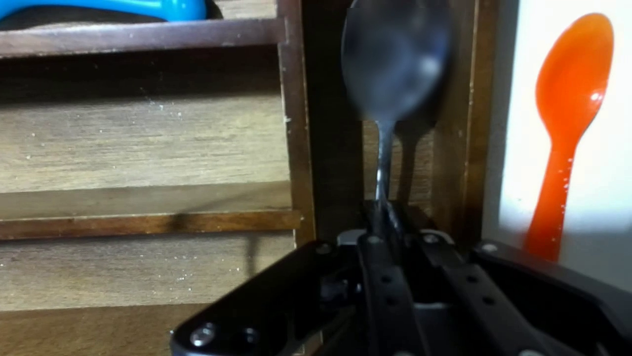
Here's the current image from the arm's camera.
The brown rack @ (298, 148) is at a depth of 141 millimeters.
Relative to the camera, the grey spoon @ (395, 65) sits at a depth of 156 millimeters.
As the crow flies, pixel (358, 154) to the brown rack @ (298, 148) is 55 millimeters.
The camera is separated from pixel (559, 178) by 184 millimeters.
